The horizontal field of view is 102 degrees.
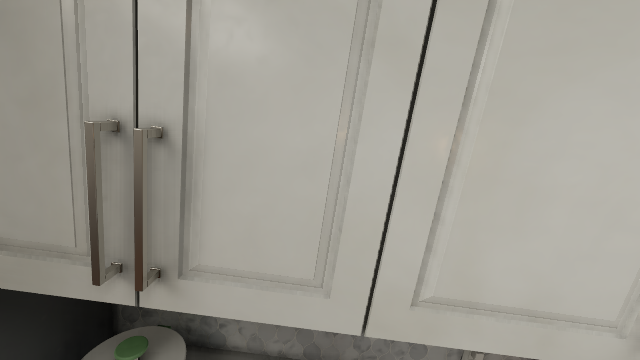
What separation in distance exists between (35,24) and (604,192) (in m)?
0.752

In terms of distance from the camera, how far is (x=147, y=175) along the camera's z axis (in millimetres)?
350

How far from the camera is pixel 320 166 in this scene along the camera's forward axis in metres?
0.345

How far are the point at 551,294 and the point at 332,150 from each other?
38.8 cm

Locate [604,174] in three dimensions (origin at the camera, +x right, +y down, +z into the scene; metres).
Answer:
(0.377, -0.007, 0.344)

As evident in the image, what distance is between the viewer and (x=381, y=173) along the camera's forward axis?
0.346m

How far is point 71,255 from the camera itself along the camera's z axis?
383 mm

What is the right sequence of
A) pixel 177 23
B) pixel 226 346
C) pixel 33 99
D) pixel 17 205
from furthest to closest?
pixel 226 346
pixel 17 205
pixel 33 99
pixel 177 23

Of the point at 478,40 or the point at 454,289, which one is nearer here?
the point at 478,40

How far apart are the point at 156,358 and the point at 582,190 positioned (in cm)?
94.1

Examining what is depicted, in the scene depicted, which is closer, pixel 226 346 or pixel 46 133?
pixel 46 133

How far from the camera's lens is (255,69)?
32.0 centimetres

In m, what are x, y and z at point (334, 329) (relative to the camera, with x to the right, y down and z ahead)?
(0.022, 0.230, 0.400)

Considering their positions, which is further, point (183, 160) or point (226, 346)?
point (226, 346)

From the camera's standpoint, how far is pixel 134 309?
2.774 feet

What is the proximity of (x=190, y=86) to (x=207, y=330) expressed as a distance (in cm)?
84.0

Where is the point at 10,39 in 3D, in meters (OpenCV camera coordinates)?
(-0.375, -0.170, 0.315)

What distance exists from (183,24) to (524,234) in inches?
20.54

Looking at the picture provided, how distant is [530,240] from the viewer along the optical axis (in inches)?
14.38

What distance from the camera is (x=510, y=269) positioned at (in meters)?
0.375

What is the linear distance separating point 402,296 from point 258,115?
0.330 metres

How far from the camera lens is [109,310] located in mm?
839

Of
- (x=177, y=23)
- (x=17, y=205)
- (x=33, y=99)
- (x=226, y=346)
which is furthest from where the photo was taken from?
(x=226, y=346)
